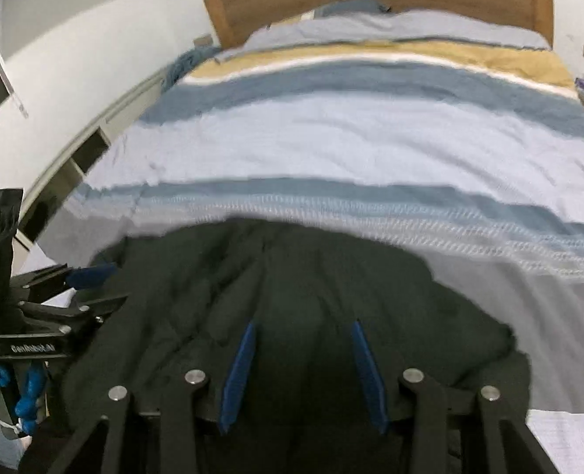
lens-to-spot at [491, 331] distance	15.6 cm.
dist the spot at [481, 285] to the spot at [255, 162]	38.7 cm.
the spot at [115, 324] vs the spot at [255, 162] farther	The spot at [255, 162].
sensor-to-spot at [413, 171] distance	34.7 cm.
closer to viewer the spot at [481, 285] vs the spot at [340, 253]	The spot at [340, 253].
sensor-to-spot at [456, 116] distance	41.2 cm.
